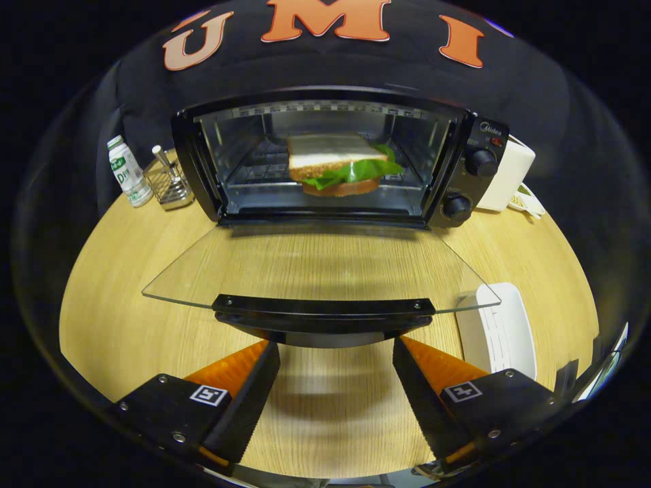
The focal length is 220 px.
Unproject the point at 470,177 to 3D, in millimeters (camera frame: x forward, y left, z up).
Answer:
(183, -146, 79)

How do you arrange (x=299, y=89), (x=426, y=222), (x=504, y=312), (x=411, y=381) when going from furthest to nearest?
(x=426, y=222) > (x=504, y=312) > (x=299, y=89) > (x=411, y=381)

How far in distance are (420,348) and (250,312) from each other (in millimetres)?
106

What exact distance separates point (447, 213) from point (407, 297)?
0.380 feet

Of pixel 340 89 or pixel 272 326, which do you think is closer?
pixel 272 326

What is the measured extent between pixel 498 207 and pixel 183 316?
1.613 ft

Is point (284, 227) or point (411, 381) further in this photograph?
point (284, 227)

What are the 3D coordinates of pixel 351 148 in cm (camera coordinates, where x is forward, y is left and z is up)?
(22.2, -2.8, 12.1)

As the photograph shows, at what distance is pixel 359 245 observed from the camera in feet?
0.850

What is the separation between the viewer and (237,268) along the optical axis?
0.783 ft

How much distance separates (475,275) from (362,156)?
0.207 metres

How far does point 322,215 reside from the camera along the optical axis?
9.86 inches

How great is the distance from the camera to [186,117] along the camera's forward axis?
0.133 m

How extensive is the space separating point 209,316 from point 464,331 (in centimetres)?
25.9

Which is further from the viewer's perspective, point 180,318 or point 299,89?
point 180,318

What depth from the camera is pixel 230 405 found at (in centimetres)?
6.2

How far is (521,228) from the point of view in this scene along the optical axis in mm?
284

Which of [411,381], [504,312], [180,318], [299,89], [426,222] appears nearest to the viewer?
[411,381]

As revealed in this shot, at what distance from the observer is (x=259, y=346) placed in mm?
129

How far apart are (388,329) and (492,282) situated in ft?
0.708

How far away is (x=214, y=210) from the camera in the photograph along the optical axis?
8.96 inches

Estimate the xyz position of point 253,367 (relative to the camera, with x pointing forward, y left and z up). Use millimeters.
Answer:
(102, 41, -78)

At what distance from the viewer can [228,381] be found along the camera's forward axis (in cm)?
8.2
